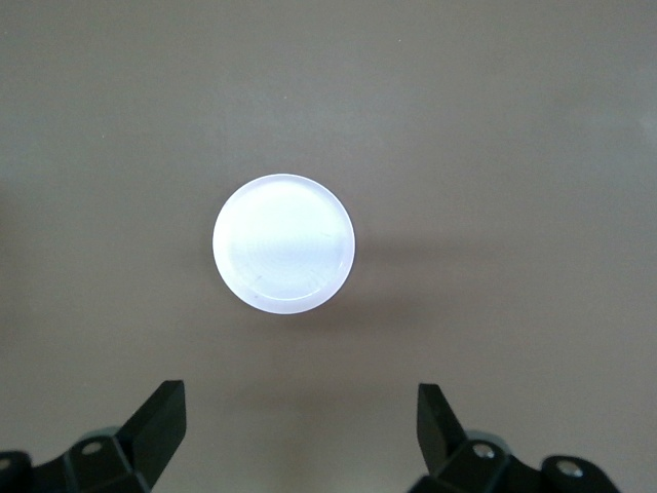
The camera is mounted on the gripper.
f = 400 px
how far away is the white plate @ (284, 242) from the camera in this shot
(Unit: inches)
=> 21.2 in
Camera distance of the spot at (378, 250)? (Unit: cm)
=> 54.2 cm
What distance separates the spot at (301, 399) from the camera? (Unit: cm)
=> 57.2 cm
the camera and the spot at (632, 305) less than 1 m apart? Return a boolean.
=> true
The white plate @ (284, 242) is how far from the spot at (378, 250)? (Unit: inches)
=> 5.0 in
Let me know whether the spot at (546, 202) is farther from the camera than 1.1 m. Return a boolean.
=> false
